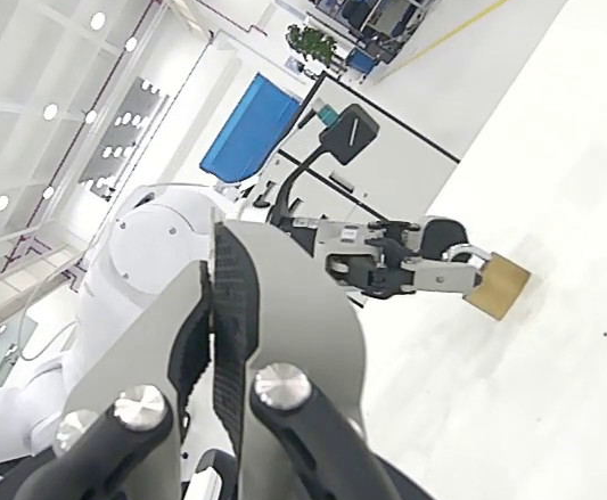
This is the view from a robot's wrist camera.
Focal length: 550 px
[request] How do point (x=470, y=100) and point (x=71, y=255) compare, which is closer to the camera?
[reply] Point (x=470, y=100)
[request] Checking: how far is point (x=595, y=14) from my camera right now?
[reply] Approx. 2.0 ft
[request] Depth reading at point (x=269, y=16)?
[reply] Approx. 22.2 ft
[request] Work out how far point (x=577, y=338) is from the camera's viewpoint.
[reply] Approx. 1.2 ft
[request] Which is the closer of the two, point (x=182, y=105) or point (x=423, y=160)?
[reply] Point (x=423, y=160)
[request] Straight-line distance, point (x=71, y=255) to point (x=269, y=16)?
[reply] Approx. 12.6 ft
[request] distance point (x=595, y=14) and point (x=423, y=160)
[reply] Approx. 5.7 ft
